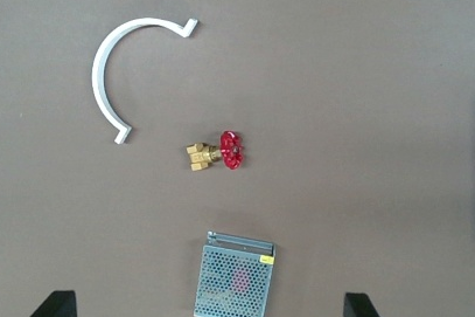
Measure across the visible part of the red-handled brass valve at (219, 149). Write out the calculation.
Physical size: about 7.6 cm
Opposite edges: (187, 151), (242, 149)
Apparent size = sqrt((242 - 187)^2 + (151 - 149)^2) = 55 px
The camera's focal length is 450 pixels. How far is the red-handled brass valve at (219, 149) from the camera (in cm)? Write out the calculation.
Depth = focal length * physical size / apparent size = 450 * 7.6 / 55 = 62.2 cm
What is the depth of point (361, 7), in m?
0.599
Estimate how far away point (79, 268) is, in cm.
68.5
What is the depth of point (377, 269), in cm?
65.2
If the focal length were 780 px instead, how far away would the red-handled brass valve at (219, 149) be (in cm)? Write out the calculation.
Depth = focal length * physical size / apparent size = 780 * 7.6 / 55 = 107.8 cm
